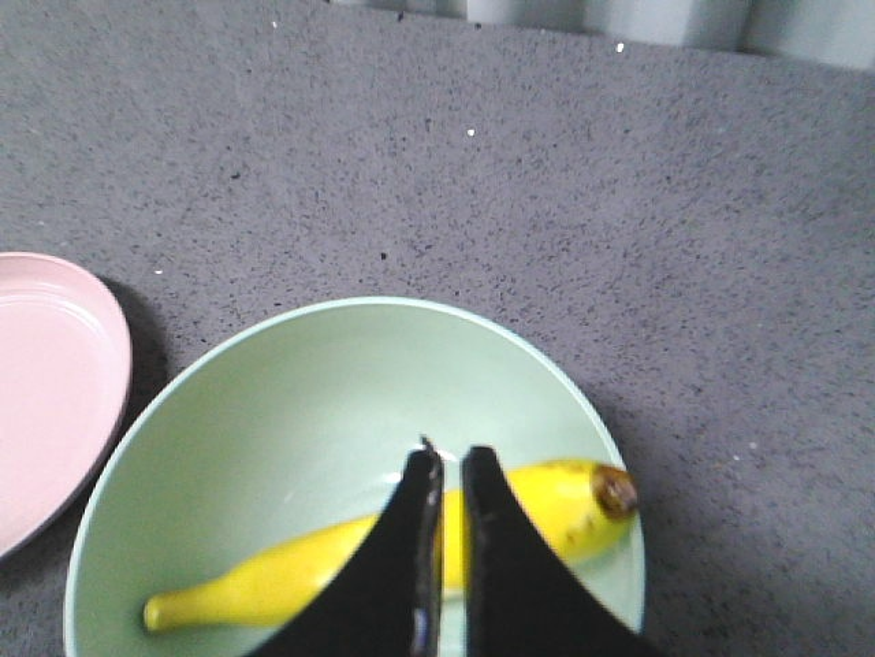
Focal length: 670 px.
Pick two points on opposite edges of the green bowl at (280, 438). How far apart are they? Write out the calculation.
Physical size ~ 18.2 cm
Opposite edges: (68, 578), (532, 348)
Size in the image = sqrt((532 - 68)**2 + (578 - 348)**2) = 518 px
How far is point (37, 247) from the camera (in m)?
0.442
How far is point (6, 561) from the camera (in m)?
0.331
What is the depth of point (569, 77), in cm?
48.8
